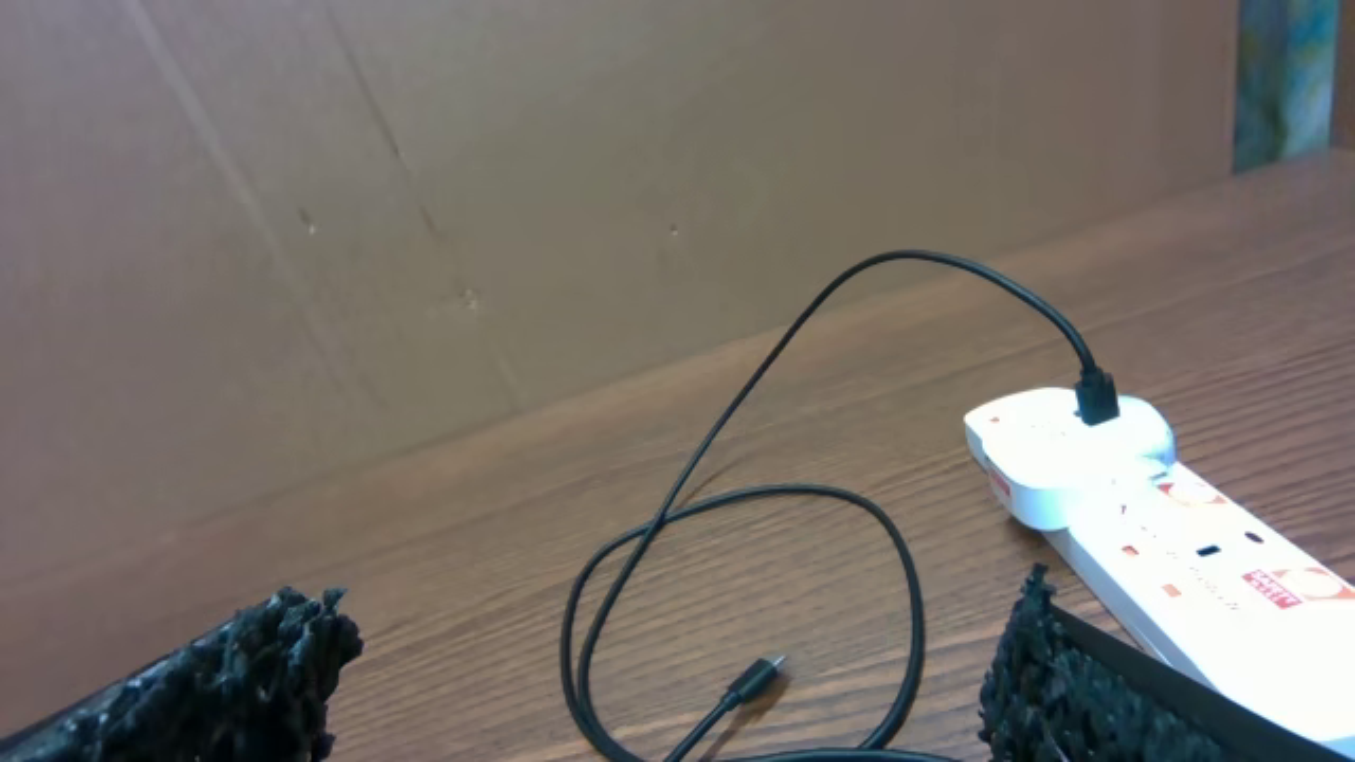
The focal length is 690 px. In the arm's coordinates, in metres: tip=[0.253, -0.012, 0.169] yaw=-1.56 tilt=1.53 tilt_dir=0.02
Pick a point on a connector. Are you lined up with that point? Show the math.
Connector: pixel (1097, 401)
Going straight down, the gripper lands: below the picture
Offset right in the picture ≈ 0.148 m
Offset up in the picture ≈ 0.183 m
Picture right, in the arm's axes = (cos(yaw), sin(yaw)) = (cos(-1.56), sin(-1.56)) = (0.011, -1.000)
Picture up, in the arm's axes = (-sin(yaw), cos(yaw)) = (1.000, 0.011)
Move = offset right * picture right + offset up * picture up = 0.148 * (0.011, -1.000) + 0.183 * (1.000, 0.011) = (0.185, -0.146) m
New position = tip + move = (0.253, -0.012) + (0.185, -0.146) = (0.438, -0.158) m
Distance to move = sqrt(0.185^2 + (-0.146)^2) = 0.236 m
Lined up (within 0.02 m)? 0.236 >= 0.02, so no
